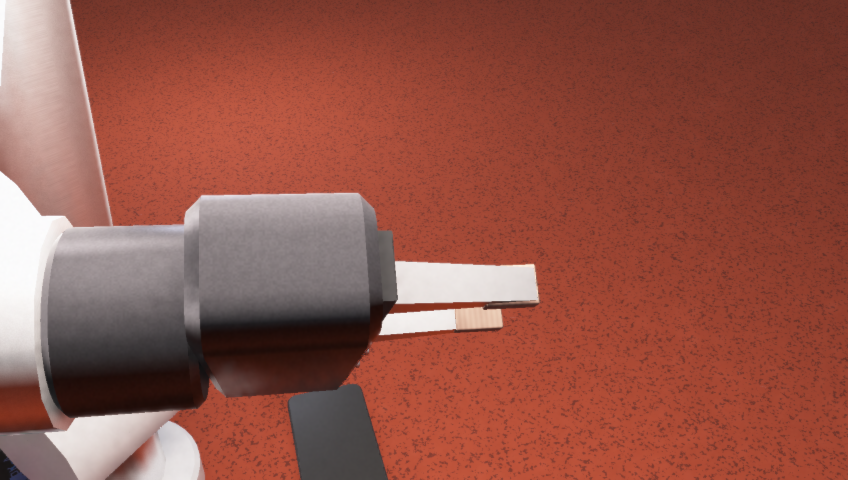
- How much deeper does the spot at pixel 242,420 sit in the image than the spot at pixel 19,10 (cm)?
- Approximately 37.5 centimeters.
- what depth is the spot at pixel 469,322 at
[cm]
- Approximately 33.6 centimeters.
- Estimate how far from the lens the spot at pixel 763,19 is. [cm]
- Approximately 170.8 centimeters.
- Who is nearer to the camera, the spot at pixel 284,229 or the spot at pixel 267,40?
- The spot at pixel 284,229.
- What's the range from the camera to the spot at pixel 78,330 (cm)?
- Approximately 25.2 centimeters.
- How much distance lies between the spot at pixel 469,322 and the spot at pixel 763,19, point to point (cm)?
- Approximately 165.3 centimeters.
